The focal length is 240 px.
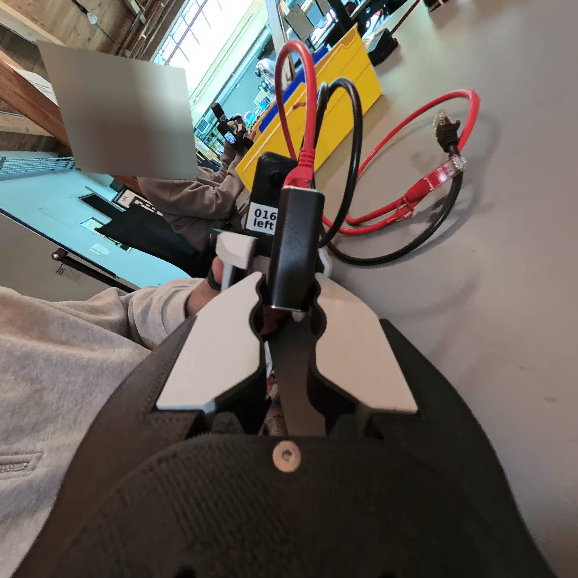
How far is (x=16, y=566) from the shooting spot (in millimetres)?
155

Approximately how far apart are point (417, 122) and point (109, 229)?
1.245m

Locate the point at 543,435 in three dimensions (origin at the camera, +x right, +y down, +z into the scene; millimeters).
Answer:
(95, 55, 90)

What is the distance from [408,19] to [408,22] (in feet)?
0.123

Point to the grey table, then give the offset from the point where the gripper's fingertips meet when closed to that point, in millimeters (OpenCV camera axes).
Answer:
(500, 281), offset (113, 3, -16)

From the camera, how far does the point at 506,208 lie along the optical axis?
0.149 meters

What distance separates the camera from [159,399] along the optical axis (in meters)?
0.065

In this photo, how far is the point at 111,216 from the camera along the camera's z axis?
188.61 inches

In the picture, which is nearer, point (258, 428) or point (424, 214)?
point (424, 214)

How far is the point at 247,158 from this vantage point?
0.595 meters

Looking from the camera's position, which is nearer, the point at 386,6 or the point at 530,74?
the point at 530,74

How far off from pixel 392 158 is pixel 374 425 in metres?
0.304

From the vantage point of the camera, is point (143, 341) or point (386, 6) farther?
point (386, 6)

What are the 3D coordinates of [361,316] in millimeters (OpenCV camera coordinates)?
(29, 11, 97)

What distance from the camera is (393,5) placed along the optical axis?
7.463 feet

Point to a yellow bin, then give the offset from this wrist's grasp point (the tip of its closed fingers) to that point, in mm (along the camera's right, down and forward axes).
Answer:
(337, 103), offset (83, -307, 265)

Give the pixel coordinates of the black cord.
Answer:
(356, 125)

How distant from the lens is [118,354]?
0.304 meters

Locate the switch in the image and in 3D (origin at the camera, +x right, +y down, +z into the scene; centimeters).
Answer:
(294,243), at (0.2, -2.1, 11.1)

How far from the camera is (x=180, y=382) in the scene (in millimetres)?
69

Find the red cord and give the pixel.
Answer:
(302, 175)

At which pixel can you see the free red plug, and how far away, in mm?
(444, 173), 166 mm

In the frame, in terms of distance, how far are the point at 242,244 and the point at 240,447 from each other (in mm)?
108
